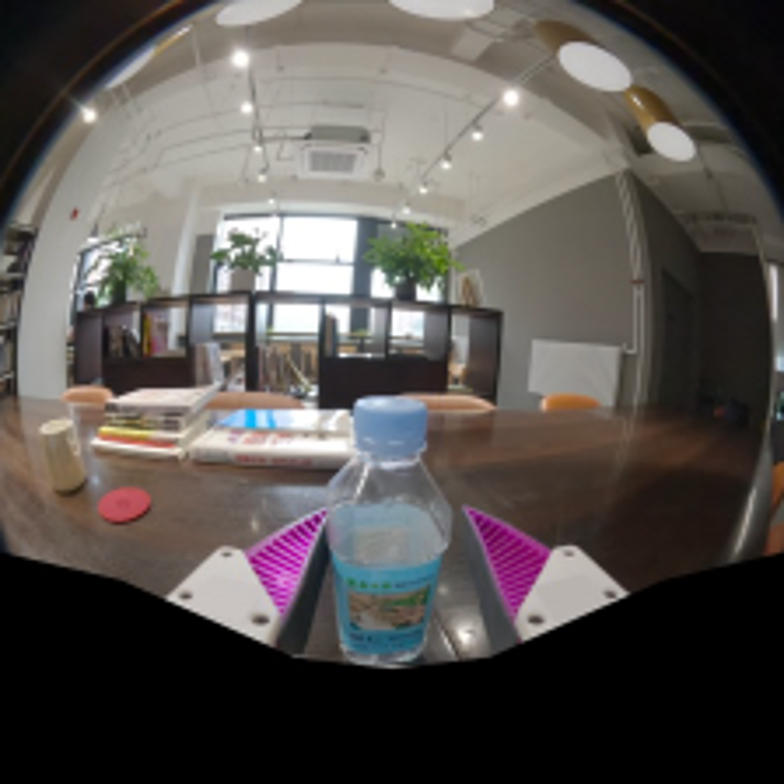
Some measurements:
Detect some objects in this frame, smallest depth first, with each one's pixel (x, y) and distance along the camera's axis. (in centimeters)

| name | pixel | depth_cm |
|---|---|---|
| book | [218, 442] | 43.7 |
| book | [187, 397] | 52.7 |
| book | [292, 421] | 57.9 |
| orange chair | [225, 400] | 82.2 |
| orange chair | [442, 404] | 98.6 |
| orange chair | [568, 400] | 114.4 |
| green potted plant | [243, 257] | 159.4 |
| green potted plant | [421, 257] | 172.9 |
| white air conditioner | [327, 152] | 261.5 |
| white board | [589, 369] | 285.2 |

